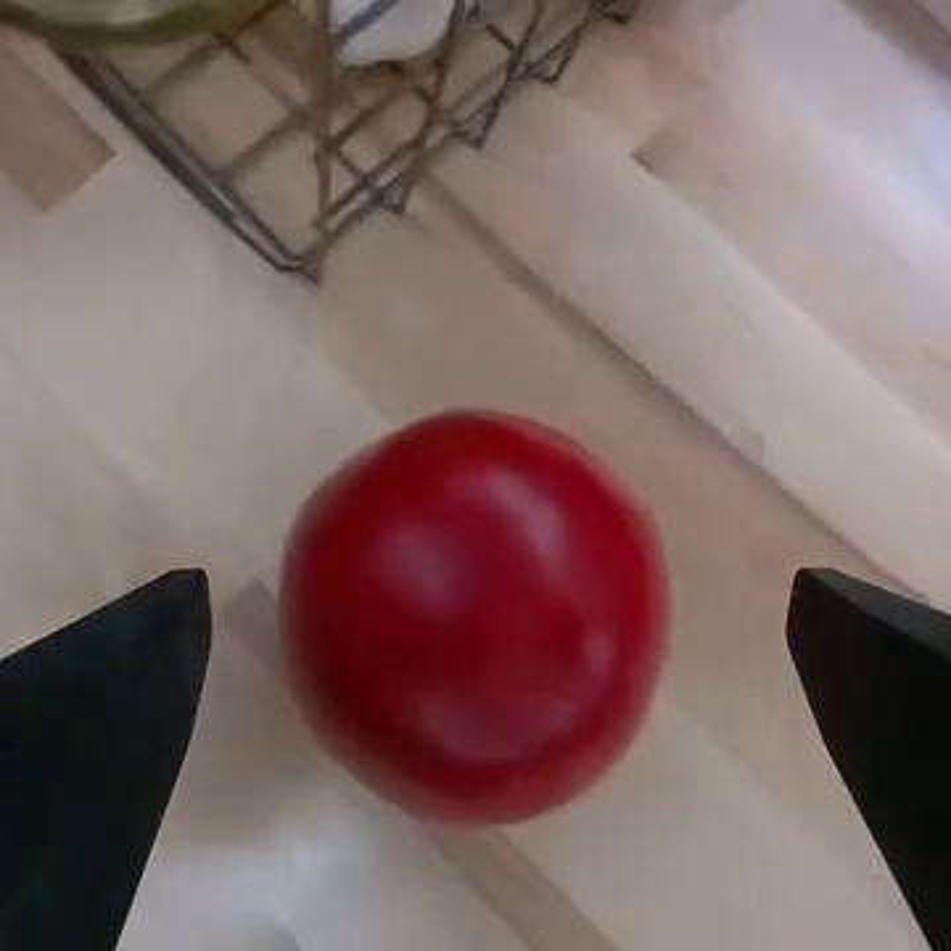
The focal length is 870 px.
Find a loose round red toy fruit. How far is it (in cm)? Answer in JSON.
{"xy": [476, 614], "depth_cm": 12.8}
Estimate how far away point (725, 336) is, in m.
0.20
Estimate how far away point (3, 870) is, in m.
0.06
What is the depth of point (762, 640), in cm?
18.6
